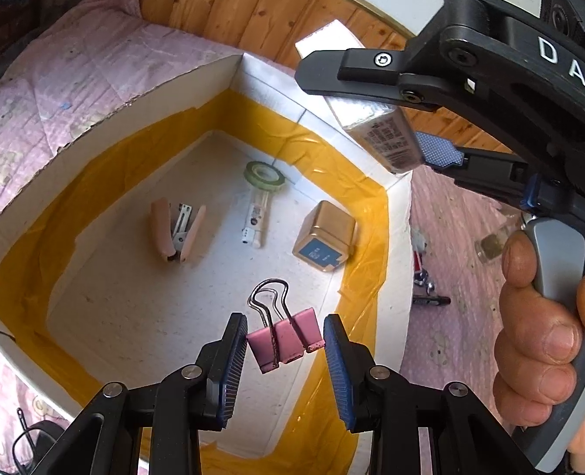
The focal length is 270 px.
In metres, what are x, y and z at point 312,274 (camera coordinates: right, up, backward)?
(0.021, -0.039, -0.286)

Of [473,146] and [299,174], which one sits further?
[473,146]

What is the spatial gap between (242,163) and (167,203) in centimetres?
12.1

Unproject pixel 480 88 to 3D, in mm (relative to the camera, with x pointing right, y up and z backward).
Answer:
(51, 41, -51)

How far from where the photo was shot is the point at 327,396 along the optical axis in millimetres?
171

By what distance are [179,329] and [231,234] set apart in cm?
10.6

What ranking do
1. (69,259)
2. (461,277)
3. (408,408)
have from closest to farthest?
(408,408)
(69,259)
(461,277)

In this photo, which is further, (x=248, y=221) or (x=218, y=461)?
(x=248, y=221)

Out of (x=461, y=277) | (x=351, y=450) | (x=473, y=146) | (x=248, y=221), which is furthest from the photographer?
(x=473, y=146)

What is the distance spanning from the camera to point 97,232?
183 mm

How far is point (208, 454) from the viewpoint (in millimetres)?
122

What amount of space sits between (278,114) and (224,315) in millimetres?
212

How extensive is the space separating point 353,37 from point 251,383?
24.3cm

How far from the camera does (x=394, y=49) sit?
17.73 inches

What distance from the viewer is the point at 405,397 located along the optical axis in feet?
0.20

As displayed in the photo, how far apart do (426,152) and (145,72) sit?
419 mm

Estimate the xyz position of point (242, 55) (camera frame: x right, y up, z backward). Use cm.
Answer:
(-4.9, 18.9, -22.9)

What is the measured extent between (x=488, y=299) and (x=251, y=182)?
55.2cm

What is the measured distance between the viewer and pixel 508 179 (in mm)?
103

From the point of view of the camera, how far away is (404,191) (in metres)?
0.25

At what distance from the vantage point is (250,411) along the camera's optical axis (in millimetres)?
190

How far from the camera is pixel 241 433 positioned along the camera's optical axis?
0.577ft

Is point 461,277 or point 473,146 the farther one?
point 473,146
